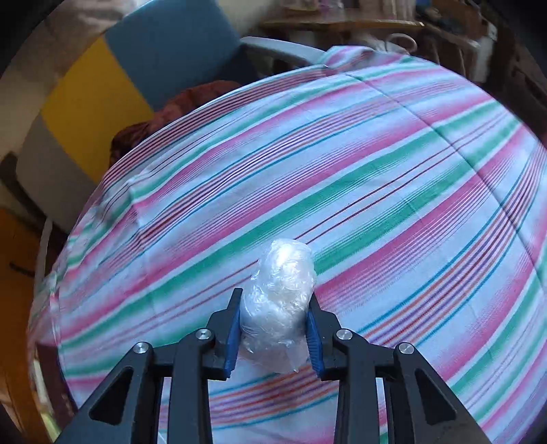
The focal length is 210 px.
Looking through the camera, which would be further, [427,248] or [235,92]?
[235,92]

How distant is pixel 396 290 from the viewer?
0.11 m

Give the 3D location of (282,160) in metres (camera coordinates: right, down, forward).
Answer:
(0.009, -0.070, 0.177)

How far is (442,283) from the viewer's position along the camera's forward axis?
104mm

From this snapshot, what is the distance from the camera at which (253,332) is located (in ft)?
0.31

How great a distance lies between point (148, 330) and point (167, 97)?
69.7 cm

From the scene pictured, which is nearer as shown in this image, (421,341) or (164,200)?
(421,341)

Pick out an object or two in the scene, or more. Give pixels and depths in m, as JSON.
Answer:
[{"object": "dark red cloth", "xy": [191, 102], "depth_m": 0.396}, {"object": "crumpled white plastic ball", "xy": [279, 300], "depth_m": 0.095}]

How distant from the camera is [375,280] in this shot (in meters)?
0.12

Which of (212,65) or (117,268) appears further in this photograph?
(212,65)

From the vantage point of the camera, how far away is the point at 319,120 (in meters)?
0.19

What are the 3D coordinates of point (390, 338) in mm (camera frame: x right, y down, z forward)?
(73, 61, 104)

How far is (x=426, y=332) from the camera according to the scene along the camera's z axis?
0.10m

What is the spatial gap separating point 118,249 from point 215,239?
0.14m

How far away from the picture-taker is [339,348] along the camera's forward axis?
0.07m

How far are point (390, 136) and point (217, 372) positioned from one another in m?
0.22

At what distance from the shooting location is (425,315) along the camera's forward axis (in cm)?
10.1

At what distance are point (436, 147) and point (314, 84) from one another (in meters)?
0.17
